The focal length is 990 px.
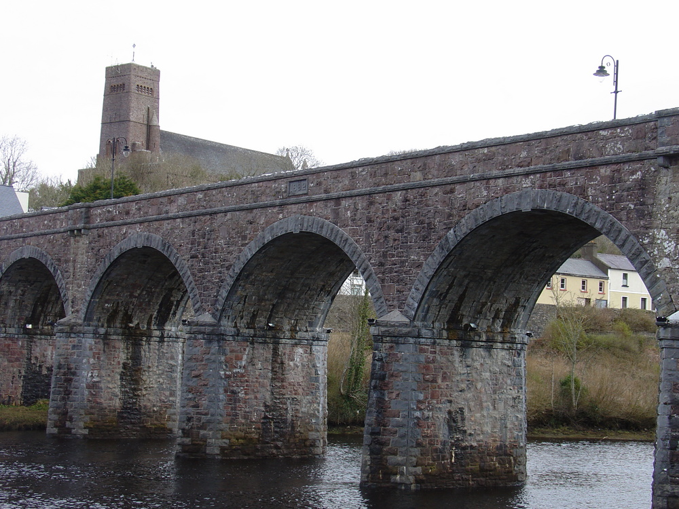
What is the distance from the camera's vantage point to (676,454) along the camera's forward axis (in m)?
15.1

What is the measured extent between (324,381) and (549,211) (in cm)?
1055

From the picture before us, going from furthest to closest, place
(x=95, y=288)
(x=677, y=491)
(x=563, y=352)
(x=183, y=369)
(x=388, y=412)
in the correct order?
(x=563, y=352) → (x=95, y=288) → (x=183, y=369) → (x=388, y=412) → (x=677, y=491)

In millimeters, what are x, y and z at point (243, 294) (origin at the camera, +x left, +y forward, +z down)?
(2452, 25203, 1031)

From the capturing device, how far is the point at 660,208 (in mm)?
16219

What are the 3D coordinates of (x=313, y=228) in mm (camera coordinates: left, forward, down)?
(596, 22516, -596)

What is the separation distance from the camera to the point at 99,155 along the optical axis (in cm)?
7531

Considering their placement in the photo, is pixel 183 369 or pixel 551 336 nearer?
pixel 183 369

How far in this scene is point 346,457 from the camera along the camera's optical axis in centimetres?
2666

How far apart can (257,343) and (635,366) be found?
2227 cm

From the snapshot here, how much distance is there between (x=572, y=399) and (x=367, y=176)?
17.5m

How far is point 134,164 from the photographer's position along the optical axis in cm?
6103

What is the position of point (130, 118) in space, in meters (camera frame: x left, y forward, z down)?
(16.81, 79.50, -10.96)

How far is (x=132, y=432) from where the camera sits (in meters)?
30.6

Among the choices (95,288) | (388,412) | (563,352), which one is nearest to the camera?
(388,412)

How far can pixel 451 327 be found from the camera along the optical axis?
20.7 metres

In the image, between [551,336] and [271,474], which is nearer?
[271,474]

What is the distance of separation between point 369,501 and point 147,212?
40.2ft

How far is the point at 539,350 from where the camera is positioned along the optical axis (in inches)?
1740

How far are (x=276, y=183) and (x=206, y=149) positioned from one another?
180 ft

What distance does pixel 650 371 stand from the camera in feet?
135

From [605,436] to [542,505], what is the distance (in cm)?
1554
